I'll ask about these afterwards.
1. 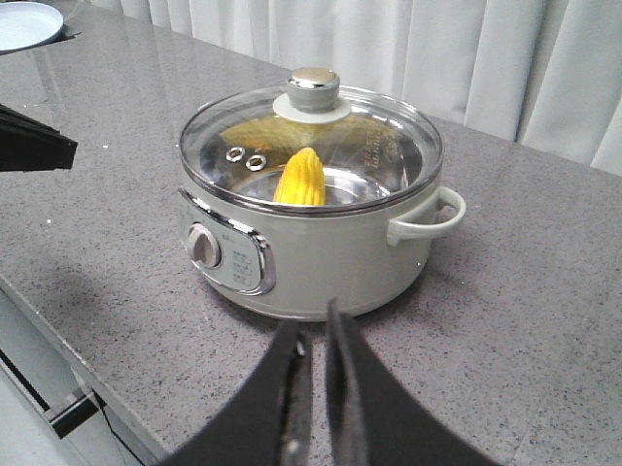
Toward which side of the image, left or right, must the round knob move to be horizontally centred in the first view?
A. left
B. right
B.
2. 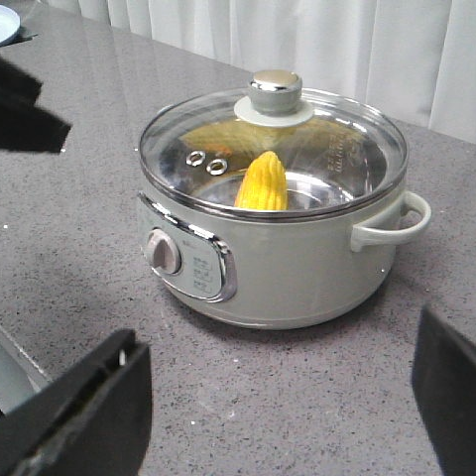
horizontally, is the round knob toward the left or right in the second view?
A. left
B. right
A.
